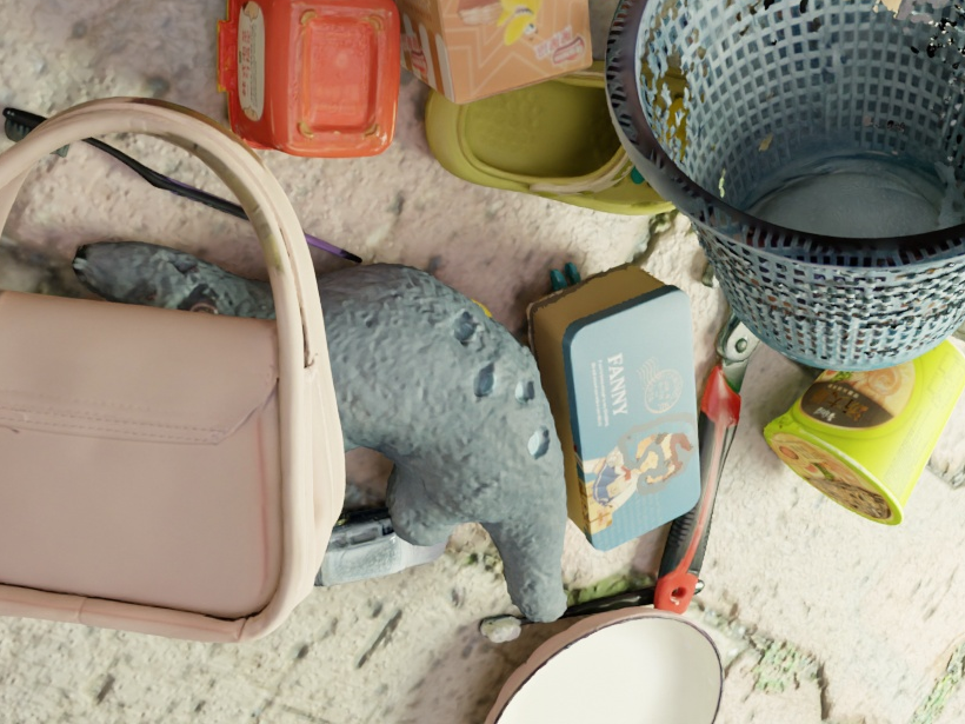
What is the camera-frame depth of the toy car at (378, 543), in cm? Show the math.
Edge pixels: (319, 568), (444, 546)
Actual size across the line of sight ≈ 7.6 cm
Size in the image = √((444 − 319)² + (568 − 546)²) = 127 px
Focal length ≈ 1080 px
Distance = focal length × actual size / size in the image = 1080 × 7.6 / 127 = 64.6 cm
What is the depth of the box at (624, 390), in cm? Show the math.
Edge pixels: (605, 271), (622, 544)
Actual size across the line of sight ≈ 16.9 cm
Size in the image = √((622 − 605)² + (544 − 271)²) = 274 px
Distance = focal length × actual size / size in the image = 1080 × 16.9 / 274 = 66.6 cm
